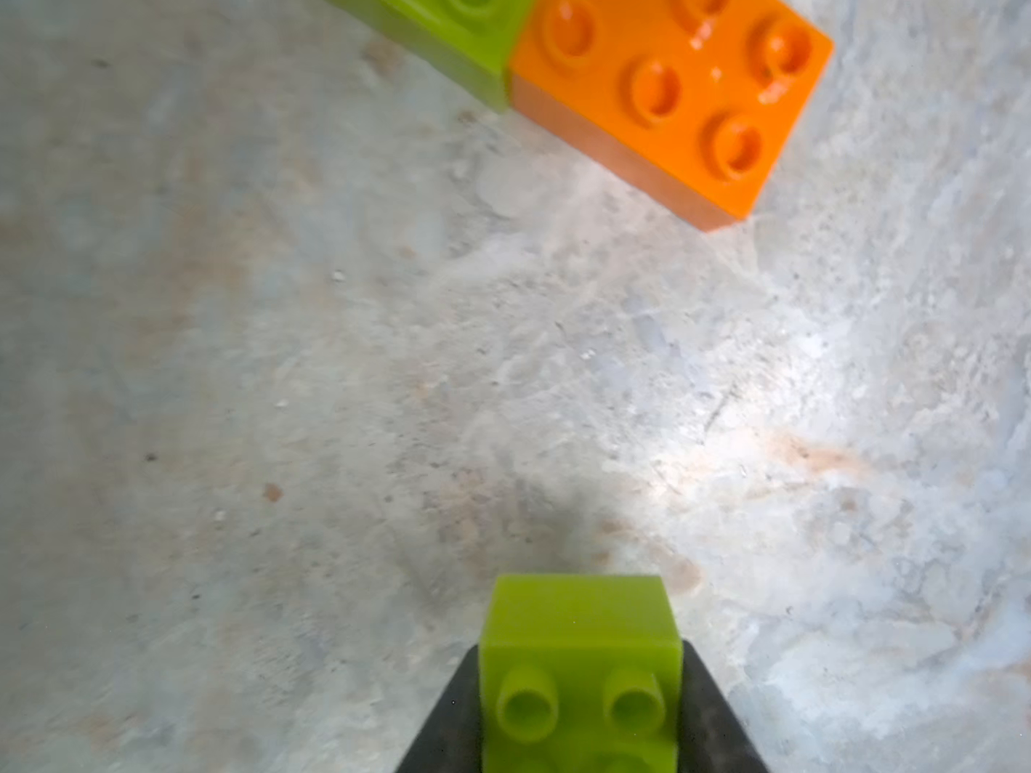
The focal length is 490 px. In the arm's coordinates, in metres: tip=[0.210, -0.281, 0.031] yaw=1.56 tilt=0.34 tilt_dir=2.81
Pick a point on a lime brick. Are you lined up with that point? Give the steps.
Lime brick: at (579, 687)
Going straight down, the gripper lands at: (583, 658)
Gap right in the picture ≈ -0.003 m
Gap up in the picture ≈ 0.009 m (measured parallel to the ground, though from here the point appears below the landing spot)
Picture right, in the arm's axes = (cos(yaw), sin(yaw)) = (cos(1.56), sin(1.56)) = (0.011, 1.000)
Picture up, in the arm's axes = (-sin(yaw), cos(yaw)) = (-1.000, 0.011)
Move = gap right × picture right + gap up × picture up = -0.003 × (0.011, 1.000) + 0.009 × (-1.000, 0.011) = (-0.009, -0.003) m
Target = tip + move = (0.210, -0.281) + (-0.009, -0.003) = (0.201, -0.284) m
Length of the move = √((-0.009)² + (-0.003)²) = 0.009 m
Lined up (within 0.02 m)? 0.009 < 0.02, so yes
